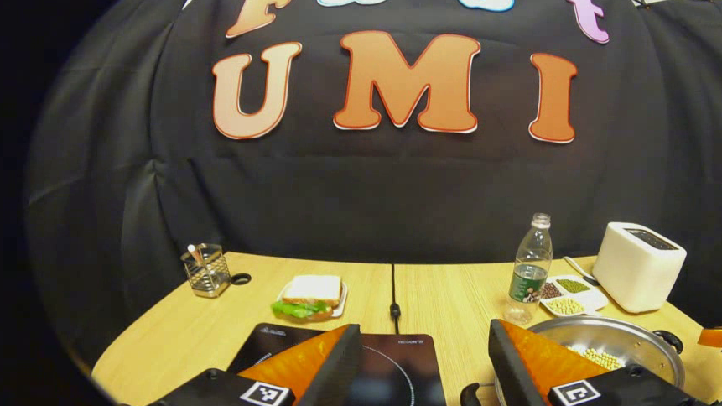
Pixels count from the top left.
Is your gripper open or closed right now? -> It is open
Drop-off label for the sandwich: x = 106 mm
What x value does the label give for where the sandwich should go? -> 106 mm
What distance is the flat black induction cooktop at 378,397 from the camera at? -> 23.8 cm
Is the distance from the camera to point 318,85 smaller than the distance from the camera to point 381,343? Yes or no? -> no
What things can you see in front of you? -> I can see a sandwich, a black cooktop, a bottle, a metal pan, a tray of small beans or grains, a white boxy appliance and a wire holder on a table.
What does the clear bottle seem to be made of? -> Clear plastic
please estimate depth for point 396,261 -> 72.4 cm
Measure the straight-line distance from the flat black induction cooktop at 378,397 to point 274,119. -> 69.2 cm
